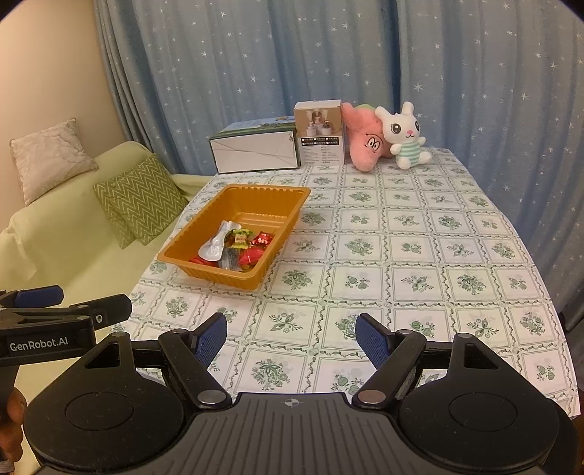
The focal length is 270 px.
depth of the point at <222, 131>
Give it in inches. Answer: 32.2 in
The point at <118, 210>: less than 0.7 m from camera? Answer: nope
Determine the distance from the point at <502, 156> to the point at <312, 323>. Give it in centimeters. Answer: 94.7 cm
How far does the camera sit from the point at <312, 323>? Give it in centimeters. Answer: 39.0 cm
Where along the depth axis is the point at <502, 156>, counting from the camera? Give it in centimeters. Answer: 73.8 cm
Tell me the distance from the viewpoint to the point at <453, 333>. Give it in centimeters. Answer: 32.9 cm
